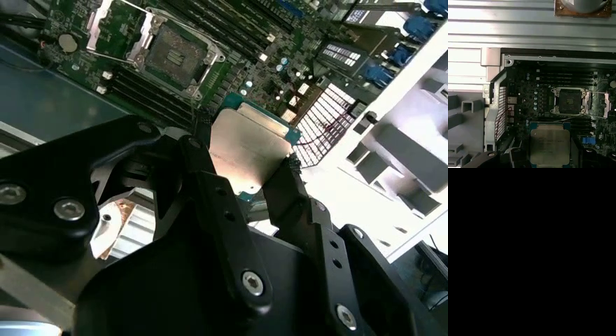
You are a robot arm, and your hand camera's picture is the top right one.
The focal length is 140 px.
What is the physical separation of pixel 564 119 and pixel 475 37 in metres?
0.339

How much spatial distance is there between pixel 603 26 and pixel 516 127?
1.219 ft

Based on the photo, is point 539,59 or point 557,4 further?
point 557,4

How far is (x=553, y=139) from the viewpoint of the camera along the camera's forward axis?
14.6 cm

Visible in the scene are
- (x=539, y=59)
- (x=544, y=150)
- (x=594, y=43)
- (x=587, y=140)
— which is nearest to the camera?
(x=544, y=150)

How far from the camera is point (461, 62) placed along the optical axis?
1.346 ft

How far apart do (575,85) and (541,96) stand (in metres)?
0.097

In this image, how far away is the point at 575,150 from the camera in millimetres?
122

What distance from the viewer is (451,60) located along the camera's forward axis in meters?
0.412

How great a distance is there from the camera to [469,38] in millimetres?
409

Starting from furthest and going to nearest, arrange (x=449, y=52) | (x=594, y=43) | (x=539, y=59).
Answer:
(x=449, y=52) > (x=594, y=43) > (x=539, y=59)

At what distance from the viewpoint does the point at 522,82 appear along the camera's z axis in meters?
0.373

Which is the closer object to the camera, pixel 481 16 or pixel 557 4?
pixel 557 4

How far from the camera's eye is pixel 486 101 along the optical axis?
40.5cm

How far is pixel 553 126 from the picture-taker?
154 mm

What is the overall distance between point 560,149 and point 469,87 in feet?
1.120

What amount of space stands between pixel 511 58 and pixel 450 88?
0.918 feet

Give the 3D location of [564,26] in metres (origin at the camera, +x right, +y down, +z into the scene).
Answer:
(0.093, -0.163, 0.389)

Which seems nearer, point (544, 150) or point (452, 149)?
point (544, 150)

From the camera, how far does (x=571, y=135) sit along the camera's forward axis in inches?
5.64

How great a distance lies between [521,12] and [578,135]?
0.379m

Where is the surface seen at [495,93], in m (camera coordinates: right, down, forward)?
(-0.063, 0.016, 0.243)

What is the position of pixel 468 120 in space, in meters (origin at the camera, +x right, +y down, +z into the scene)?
(-0.180, 0.105, 0.403)
